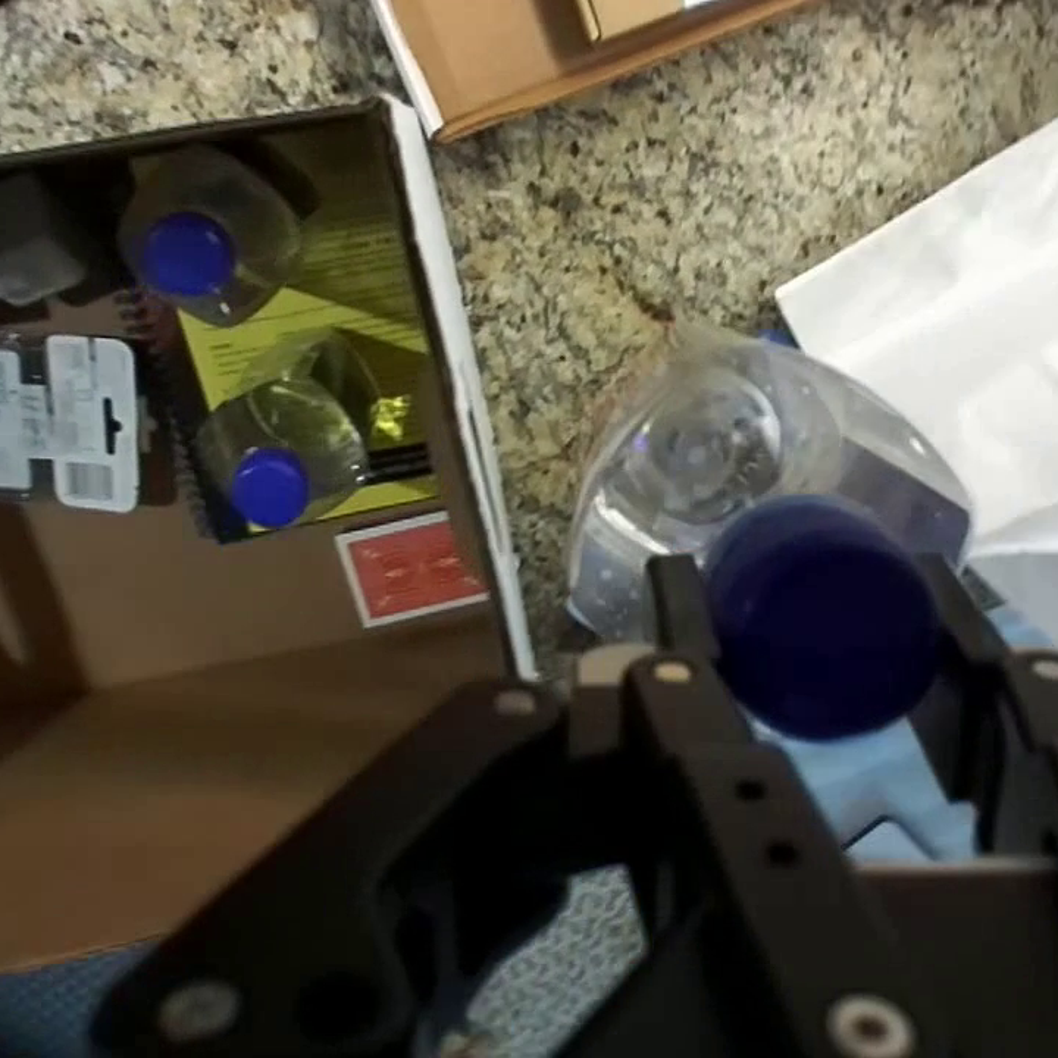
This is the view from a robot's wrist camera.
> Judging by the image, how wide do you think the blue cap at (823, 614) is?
Around 3.0 centimetres across.
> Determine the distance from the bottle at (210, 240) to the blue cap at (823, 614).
Close to 32.4 centimetres.
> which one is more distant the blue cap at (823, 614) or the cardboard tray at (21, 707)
The cardboard tray is the farther one.
